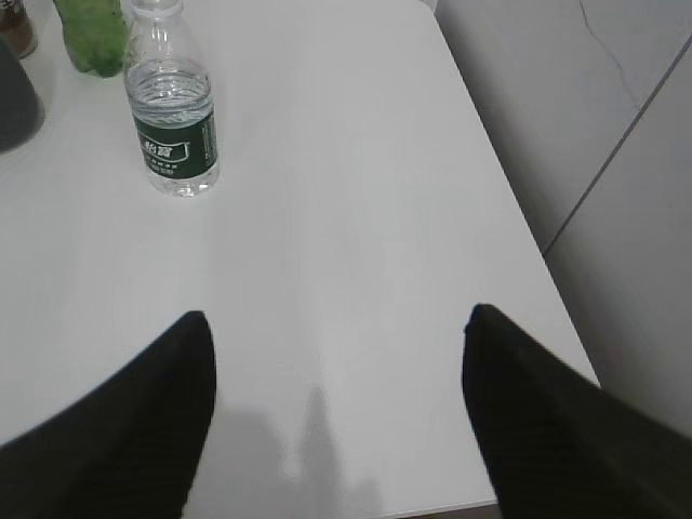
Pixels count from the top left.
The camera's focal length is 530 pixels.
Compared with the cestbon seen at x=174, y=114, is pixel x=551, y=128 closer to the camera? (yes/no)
No.

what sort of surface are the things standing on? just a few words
a white tabletop

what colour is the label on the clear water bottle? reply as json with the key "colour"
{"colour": "green"}

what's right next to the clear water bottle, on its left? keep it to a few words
a green plastic bottle

